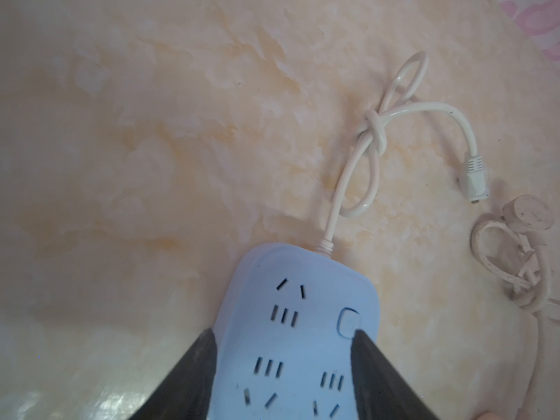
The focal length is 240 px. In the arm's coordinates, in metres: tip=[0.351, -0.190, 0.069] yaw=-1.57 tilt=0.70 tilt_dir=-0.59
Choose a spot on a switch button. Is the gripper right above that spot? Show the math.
Switch button: pixel (349, 321)
Where the gripper would land: (259, 319)
Offset right in the image ≈ 0.056 m
Offset up in the image ≈ -0.009 m
Image right, in the arm's axes = (cos(yaw), sin(yaw)) = (cos(-1.57), sin(-1.57)) = (0.001, -1.000)
Image up, in the arm's axes = (-sin(yaw), cos(yaw)) = (1.000, 0.001)
Move = offset right × image right + offset up × image up = 0.056 × (0.001, -1.000) + (-0.009) × (1.000, 0.001) = (-0.009, -0.056) m
Goal = tip + move = (0.351, -0.190) + (-0.009, -0.056) = (0.342, -0.246) m
Length of the move = √((-0.009)² + (-0.056)²) = 0.057 m
Lined up (within 0.02 m)? 0.057 ≥ 0.02, so no
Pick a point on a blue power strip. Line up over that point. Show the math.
Blue power strip: pixel (304, 291)
Where the gripper would land: (259, 319)
Offset right in the image ≈ 0.026 m
Offset up in the image ≈ 0.010 m
Image right, in the arm's axes = (cos(yaw), sin(yaw)) = (cos(-1.57), sin(-1.57)) = (0.001, -1.000)
Image up, in the arm's axes = (-sin(yaw), cos(yaw)) = (1.000, 0.001)
Move = offset right × image right + offset up × image up = 0.026 × (0.001, -1.000) + 0.010 × (1.000, 0.001) = (0.010, -0.026) m
Goal = tip + move = (0.351, -0.190) + (0.010, -0.026) = (0.361, -0.216) m
Length of the move = √(0.010² + (-0.026)²) = 0.028 m
Already lined up (within 0.02 m)? 0.028 ≥ 0.02, so no
